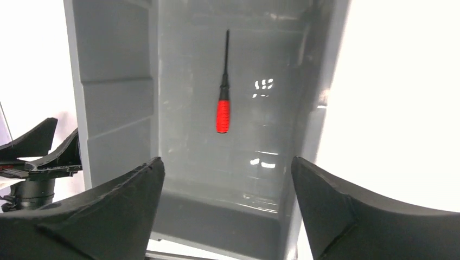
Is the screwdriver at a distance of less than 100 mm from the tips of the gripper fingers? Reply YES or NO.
NO

